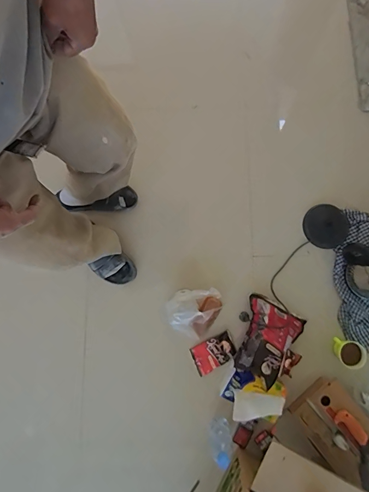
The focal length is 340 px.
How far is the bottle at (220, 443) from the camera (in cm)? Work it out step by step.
Opposite edges: (219, 417), (223, 470)
Actual size ≈ 15.4 cm
Size in pixels = √((223 - 219)² + (470 - 417)²) = 53 px
Distance from the camera = focal length × actual size / size in pixels = 340 × 15.4 / 53 = 98.8 cm
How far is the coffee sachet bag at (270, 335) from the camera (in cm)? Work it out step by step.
Opposite edges: (274, 303), (238, 370)
Actual size ≈ 24.4 cm
Size in pixels = √((274 - 238)² + (370 - 303)²) = 76 px
Distance from the camera = focal length × actual size / size in pixels = 340 × 24.4 / 76 = 109.2 cm
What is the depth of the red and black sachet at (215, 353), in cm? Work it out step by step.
Opposite edges: (194, 364), (234, 345)
Actual size ≈ 14.8 cm
Size in pixels = √((234 - 194)² + (364 - 345)²) = 44 px
Distance from the camera = focal length × actual size / size in pixels = 340 × 14.8 / 44 = 114.4 cm
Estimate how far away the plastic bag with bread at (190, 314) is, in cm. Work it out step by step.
Opposite edges: (166, 307), (222, 307)
Actual size ≈ 18.5 cm
Size in pixels = 222 - 166 = 56 px
Distance from the camera = focal length × actual size / size in pixels = 340 × 18.5 / 56 = 112.3 cm
